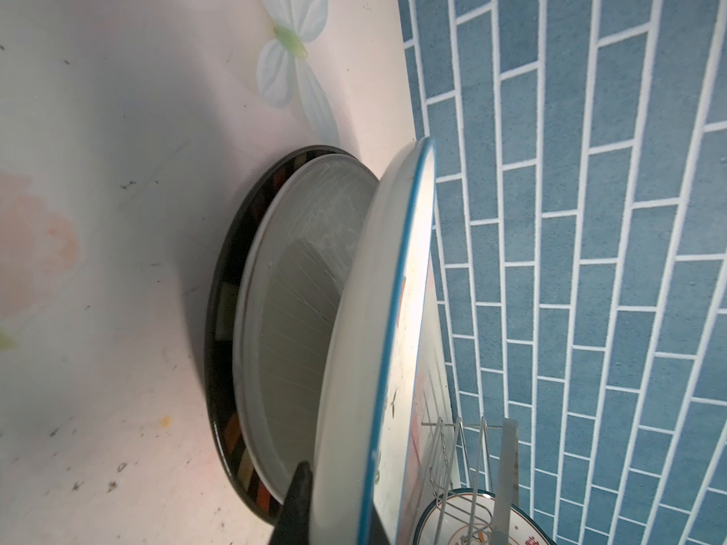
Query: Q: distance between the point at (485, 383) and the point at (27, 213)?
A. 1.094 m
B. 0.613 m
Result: B
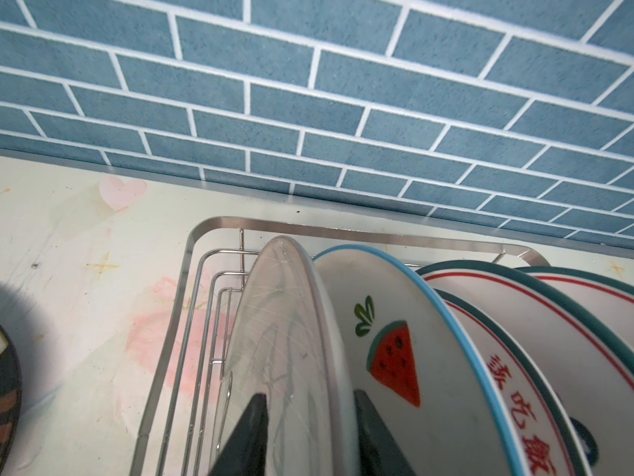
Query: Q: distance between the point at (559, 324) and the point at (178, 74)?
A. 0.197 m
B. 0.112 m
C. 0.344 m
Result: C
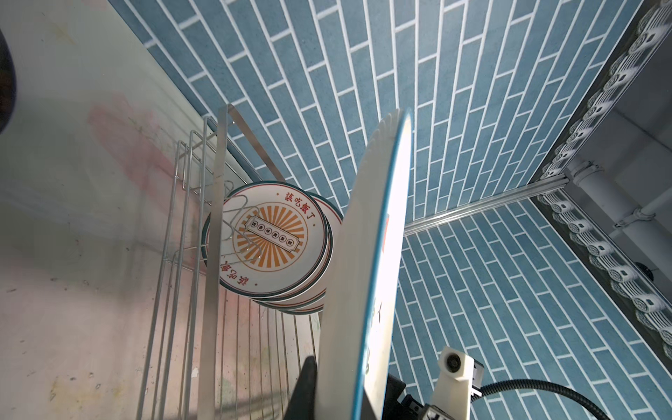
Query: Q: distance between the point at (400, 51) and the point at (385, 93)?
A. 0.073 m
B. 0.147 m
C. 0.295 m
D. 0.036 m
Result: A
